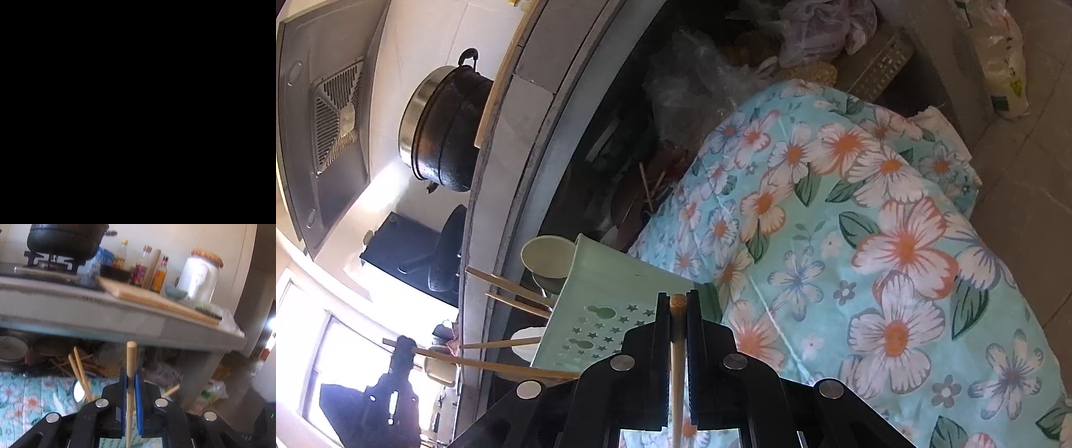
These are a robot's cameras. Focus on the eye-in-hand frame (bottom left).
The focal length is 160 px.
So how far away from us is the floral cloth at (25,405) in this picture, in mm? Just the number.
283
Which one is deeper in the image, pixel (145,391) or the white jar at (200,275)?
white jar at (200,275)
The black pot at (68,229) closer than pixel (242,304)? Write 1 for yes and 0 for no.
1
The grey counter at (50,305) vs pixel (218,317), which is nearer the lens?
grey counter at (50,305)
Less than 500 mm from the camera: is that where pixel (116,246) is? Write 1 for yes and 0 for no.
0
